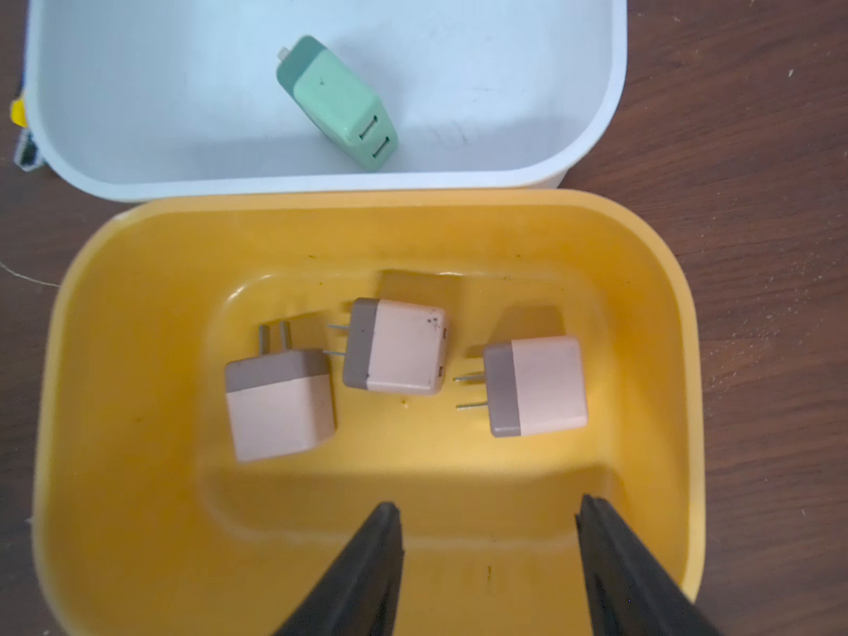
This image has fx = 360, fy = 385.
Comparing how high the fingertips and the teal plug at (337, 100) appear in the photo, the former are lower.
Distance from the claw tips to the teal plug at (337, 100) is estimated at 18.2 centimetres.
